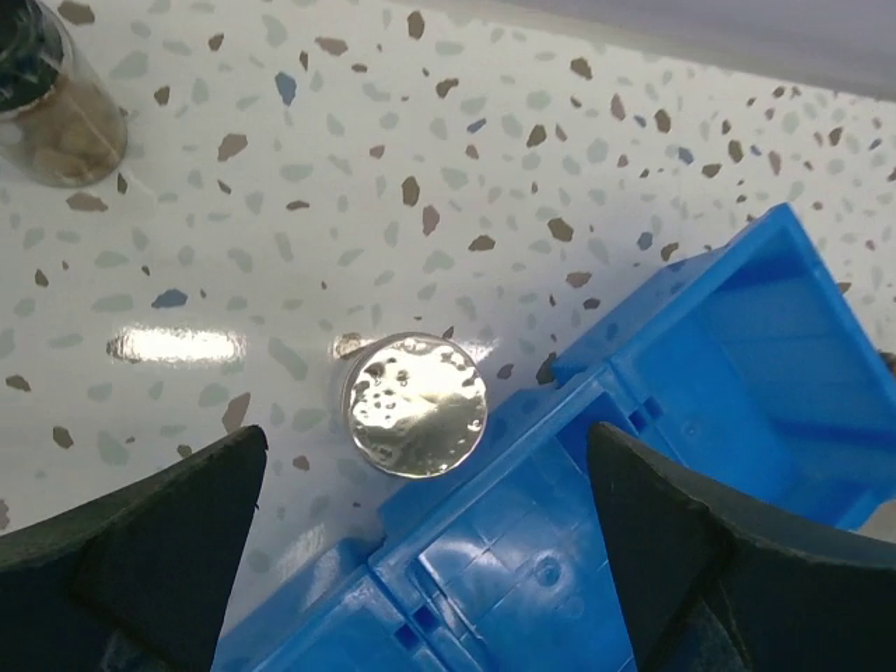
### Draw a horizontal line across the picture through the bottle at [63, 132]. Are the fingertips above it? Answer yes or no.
no

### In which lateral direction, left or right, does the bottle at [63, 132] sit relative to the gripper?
left

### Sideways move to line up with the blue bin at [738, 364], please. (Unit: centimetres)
22.9 centimeters right

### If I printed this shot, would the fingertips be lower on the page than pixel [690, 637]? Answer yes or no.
no

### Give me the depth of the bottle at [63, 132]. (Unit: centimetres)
26.9 centimeters

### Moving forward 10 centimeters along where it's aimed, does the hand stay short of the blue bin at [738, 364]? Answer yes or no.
yes

